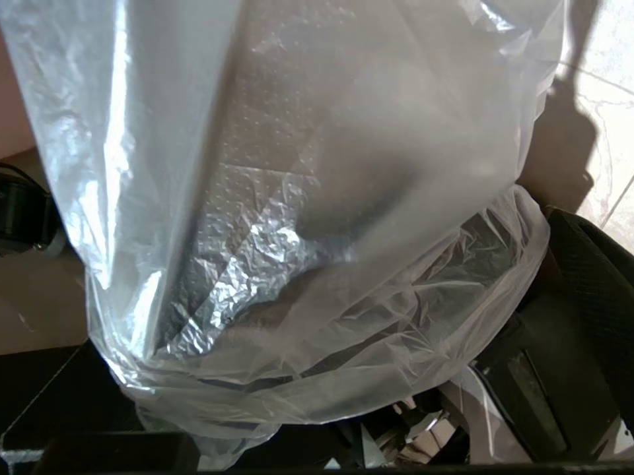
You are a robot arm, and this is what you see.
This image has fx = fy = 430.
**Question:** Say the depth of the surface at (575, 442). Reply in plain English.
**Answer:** 16.2 inches or so.

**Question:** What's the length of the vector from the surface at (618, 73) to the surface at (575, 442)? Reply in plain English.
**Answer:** 14.5 inches or so.

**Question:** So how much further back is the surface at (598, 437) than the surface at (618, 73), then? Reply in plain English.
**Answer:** The surface at (598, 437) is farther by 2.3 inches.

